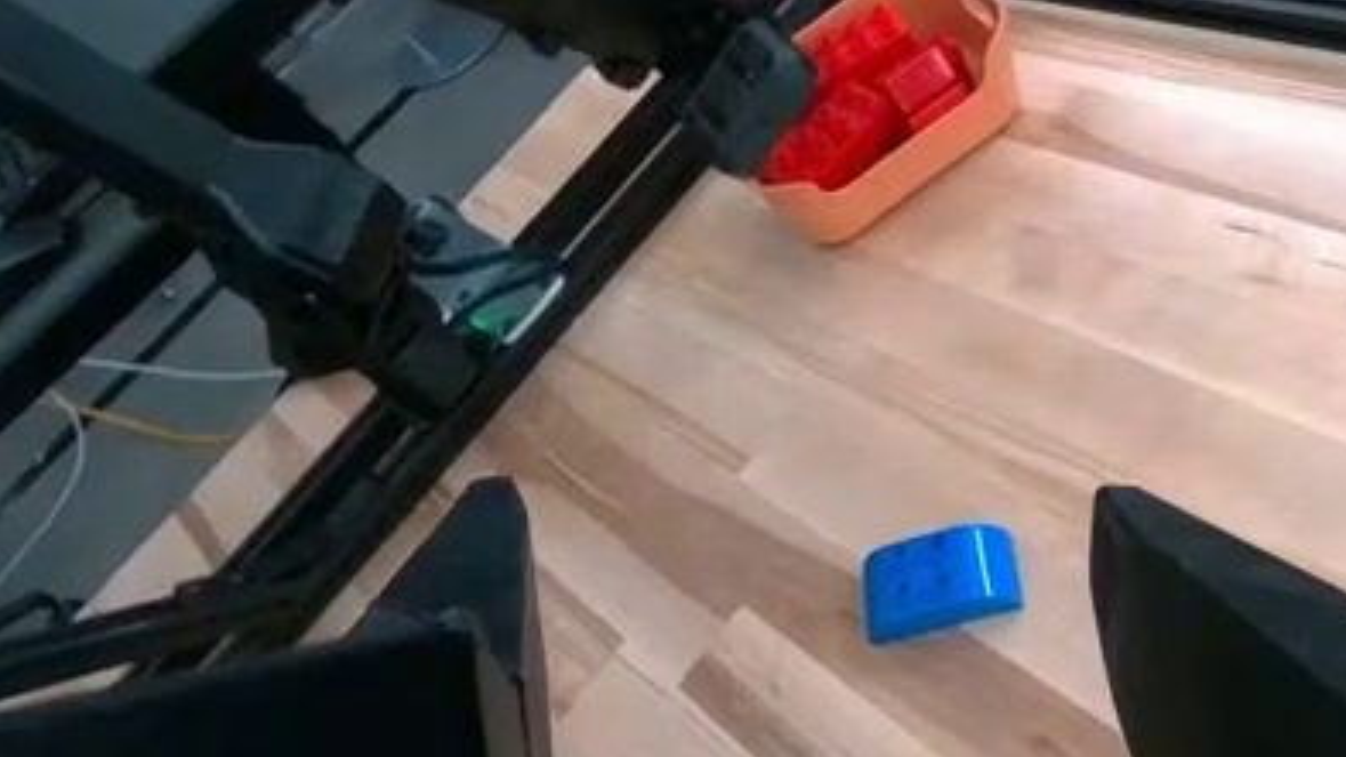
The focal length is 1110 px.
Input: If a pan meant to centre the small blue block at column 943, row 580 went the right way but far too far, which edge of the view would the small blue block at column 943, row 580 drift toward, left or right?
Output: left
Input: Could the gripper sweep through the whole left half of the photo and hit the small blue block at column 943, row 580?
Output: no
